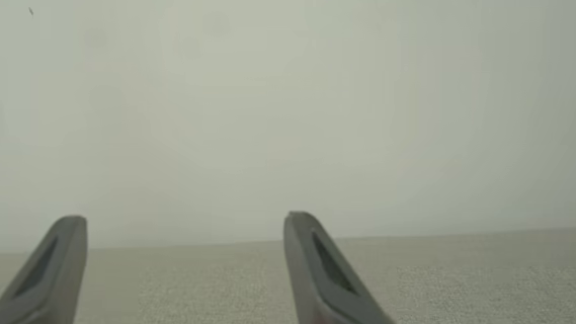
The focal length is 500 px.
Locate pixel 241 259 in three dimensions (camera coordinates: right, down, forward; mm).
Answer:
(-42, 88, 447)

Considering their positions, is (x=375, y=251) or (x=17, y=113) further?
(x=17, y=113)

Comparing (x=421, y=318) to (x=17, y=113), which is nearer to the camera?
(x=421, y=318)

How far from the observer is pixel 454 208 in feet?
2.02

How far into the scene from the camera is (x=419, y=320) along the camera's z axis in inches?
13.65

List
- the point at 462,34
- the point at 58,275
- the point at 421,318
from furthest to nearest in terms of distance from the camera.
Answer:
the point at 462,34
the point at 421,318
the point at 58,275

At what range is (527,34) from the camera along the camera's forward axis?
1.832 ft

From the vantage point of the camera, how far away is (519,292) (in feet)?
1.24

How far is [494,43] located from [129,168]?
1.416 ft

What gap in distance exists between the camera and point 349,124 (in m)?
0.59

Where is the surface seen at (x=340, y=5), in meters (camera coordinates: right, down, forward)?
(0.052, -0.162, 0.555)

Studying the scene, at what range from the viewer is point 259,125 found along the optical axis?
0.59m

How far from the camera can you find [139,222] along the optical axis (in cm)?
64.2

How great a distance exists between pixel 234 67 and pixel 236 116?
56 millimetres

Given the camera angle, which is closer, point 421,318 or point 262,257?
point 421,318

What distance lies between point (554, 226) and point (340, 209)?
23.8cm

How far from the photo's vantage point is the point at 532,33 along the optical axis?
55.8 centimetres

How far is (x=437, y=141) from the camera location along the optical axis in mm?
593

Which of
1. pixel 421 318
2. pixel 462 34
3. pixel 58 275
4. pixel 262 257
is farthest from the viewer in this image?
pixel 462 34

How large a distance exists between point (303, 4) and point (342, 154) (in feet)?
0.56

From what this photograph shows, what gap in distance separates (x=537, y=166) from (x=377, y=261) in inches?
10.61

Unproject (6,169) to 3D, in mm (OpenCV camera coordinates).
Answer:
(-378, 7, 626)

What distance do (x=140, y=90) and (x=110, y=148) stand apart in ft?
0.28
